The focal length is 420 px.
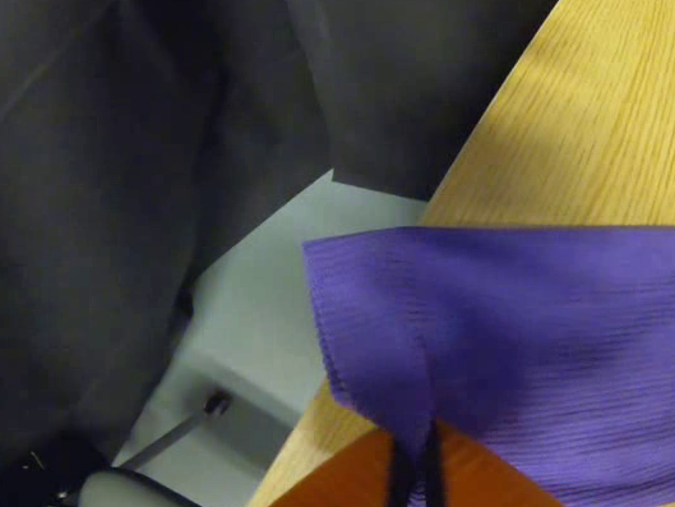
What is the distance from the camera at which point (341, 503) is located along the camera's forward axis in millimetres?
87

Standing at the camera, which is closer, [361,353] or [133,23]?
[361,353]

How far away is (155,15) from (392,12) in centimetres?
32.1

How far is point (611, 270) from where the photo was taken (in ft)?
0.441

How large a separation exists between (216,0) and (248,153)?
12.93 inches

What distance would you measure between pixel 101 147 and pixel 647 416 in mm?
518

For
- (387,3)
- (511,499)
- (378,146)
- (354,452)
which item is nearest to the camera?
(511,499)

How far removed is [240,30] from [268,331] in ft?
2.150

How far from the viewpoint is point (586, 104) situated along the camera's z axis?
151 mm

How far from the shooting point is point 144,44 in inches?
14.60

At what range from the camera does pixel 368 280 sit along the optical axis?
0.486 feet

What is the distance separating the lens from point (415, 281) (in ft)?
0.476

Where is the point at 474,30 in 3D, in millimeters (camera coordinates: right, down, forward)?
(178, -370, 484)

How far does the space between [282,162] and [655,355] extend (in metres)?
0.763

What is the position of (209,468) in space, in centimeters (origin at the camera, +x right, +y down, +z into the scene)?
(-32.6, 55.7, 80.8)

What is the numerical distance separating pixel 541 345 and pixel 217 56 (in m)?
0.585

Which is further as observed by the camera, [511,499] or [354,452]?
[354,452]

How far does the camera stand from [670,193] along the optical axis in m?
0.138

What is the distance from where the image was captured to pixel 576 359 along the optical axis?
0.429 ft

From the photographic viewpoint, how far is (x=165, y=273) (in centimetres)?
61.4

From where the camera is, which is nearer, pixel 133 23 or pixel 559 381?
pixel 559 381

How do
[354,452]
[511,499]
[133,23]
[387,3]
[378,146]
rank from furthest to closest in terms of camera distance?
[378,146] > [387,3] > [133,23] > [354,452] > [511,499]

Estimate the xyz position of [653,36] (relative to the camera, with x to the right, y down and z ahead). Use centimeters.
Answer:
(17.6, -15.2, 15.4)
